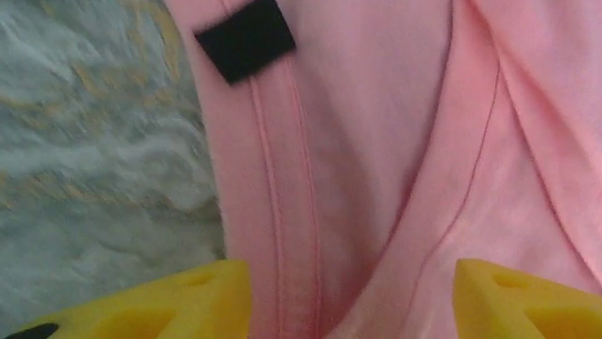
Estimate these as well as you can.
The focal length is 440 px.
### How far to the left or right of where the gripper is pointing is the black tag in millimetres?
Left by 25 millimetres.

### How far is the black tag in front of your fingers, counting only the direction they point in millimetres?
Approximately 33 millimetres.

